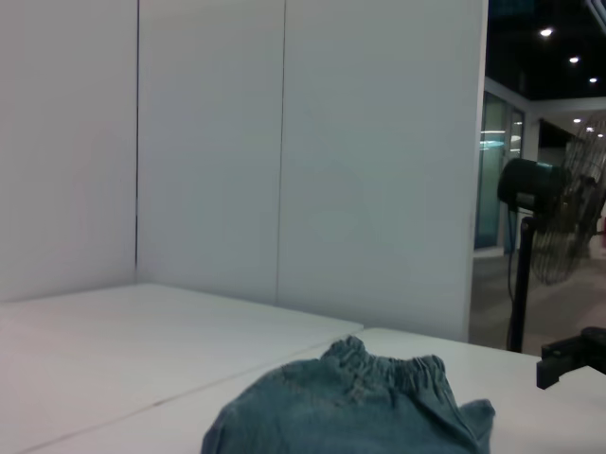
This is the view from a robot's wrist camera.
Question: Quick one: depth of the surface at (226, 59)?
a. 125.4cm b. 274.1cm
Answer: a

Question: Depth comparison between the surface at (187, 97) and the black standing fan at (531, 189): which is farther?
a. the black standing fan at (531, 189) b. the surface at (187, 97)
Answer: a

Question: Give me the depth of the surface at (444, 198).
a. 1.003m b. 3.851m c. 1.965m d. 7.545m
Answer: a

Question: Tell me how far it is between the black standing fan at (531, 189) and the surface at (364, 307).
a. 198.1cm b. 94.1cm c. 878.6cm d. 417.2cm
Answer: b

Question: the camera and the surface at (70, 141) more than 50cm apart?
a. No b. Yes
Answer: b

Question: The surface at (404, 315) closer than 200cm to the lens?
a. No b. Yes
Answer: b

